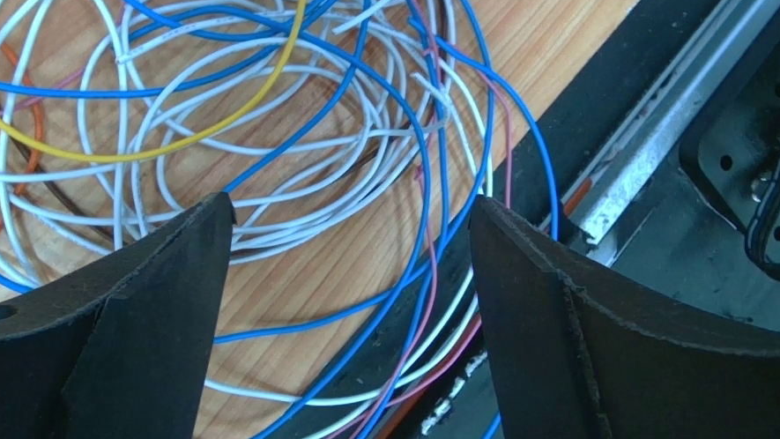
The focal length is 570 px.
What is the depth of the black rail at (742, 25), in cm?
22.8
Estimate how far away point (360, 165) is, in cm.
17.7
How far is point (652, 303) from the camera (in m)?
0.081
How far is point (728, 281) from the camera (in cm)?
22.4
